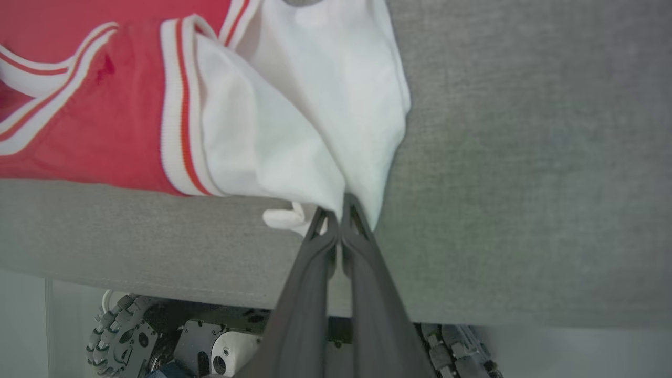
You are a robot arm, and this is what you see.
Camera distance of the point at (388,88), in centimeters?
9.3 cm

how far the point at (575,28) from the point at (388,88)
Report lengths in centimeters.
6.2 cm

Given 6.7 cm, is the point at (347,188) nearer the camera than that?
no

